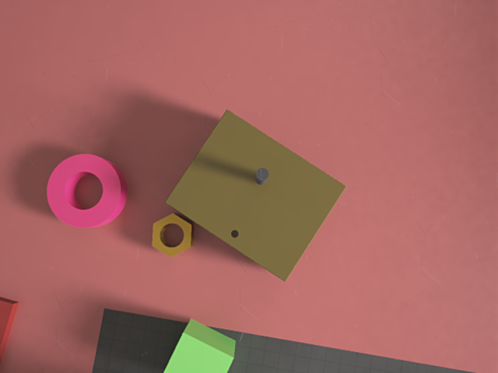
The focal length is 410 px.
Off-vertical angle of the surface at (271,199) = 90 degrees
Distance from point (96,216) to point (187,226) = 7.7 centimeters
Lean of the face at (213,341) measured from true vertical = 0 degrees
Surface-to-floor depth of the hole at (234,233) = 0.5 centimeters
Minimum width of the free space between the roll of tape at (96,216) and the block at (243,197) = 4.2 centimeters
